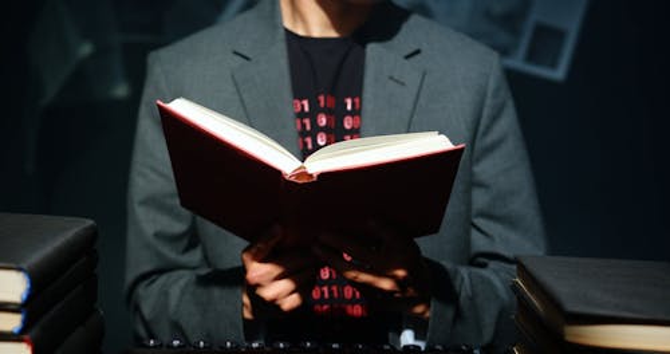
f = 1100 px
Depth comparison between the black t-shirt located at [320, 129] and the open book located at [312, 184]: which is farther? the black t-shirt
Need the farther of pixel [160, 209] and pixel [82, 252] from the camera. pixel [160, 209]
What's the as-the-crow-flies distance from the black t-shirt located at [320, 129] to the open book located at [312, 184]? 36.8 cm
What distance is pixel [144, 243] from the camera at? 132.9 cm
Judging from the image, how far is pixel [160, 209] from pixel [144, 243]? 4.5 cm
